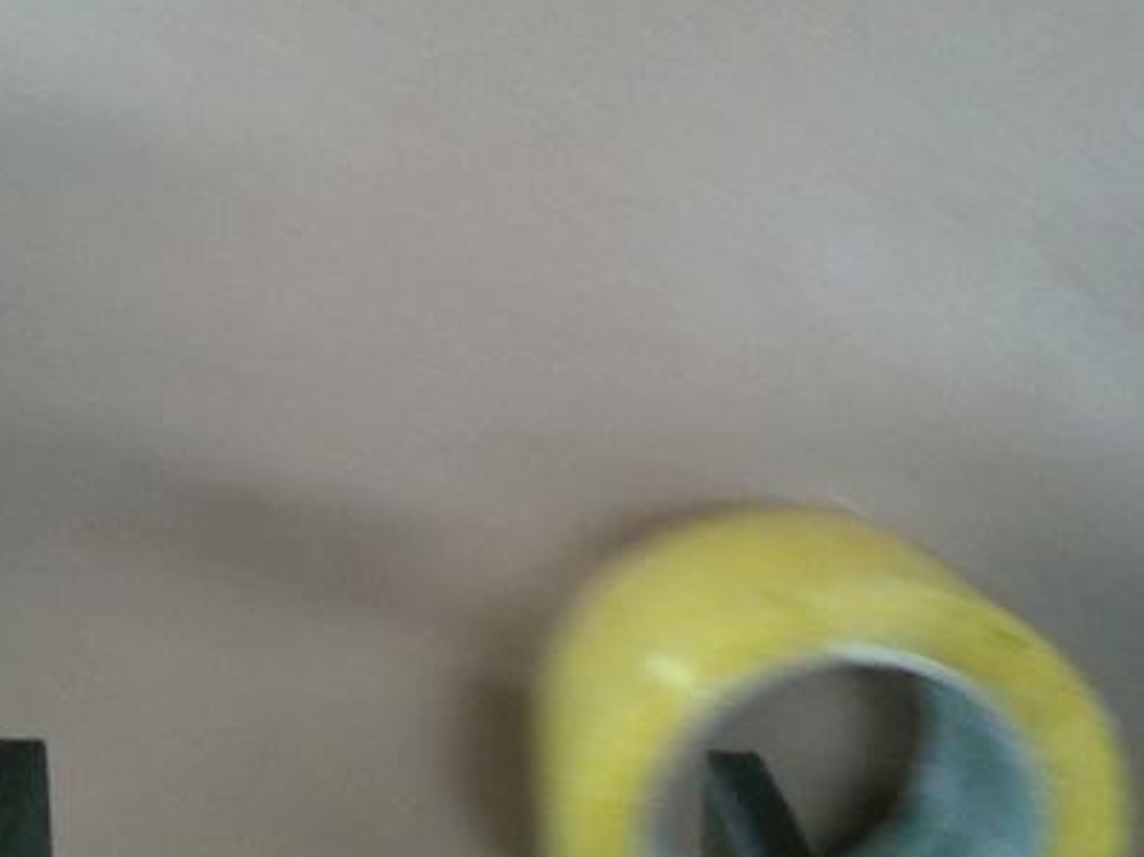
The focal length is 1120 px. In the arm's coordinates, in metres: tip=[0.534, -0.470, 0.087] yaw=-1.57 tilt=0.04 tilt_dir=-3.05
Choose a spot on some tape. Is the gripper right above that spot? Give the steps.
Tape: at (1002, 835)
Going straight down, the gripper lands at: (401, 609)
Gap right in the picture ≈ 0.126 m
Gap up in the picture ≈ -0.042 m
Picture right, in the arm's axes = (cos(yaw), sin(yaw)) = (cos(-1.57), sin(-1.57)) = (0.001, -1.000)
Picture up, in the arm's axes = (-sin(yaw), cos(yaw)) = (1.000, 0.001)
Move = gap right × picture right + gap up × picture up = 0.126 × (0.001, -1.000) + (-0.042) × (1.000, 0.001) = (-0.042, -0.126) m
New position = tip + move = (0.534, -0.470) + (-0.042, -0.126) = (0.492, -0.596) m
Length of the move = √((-0.042)² + (-0.126)²) = 0.133 m
Lined up (within 0.02 m)? 0.133 ≥ 0.02, so no
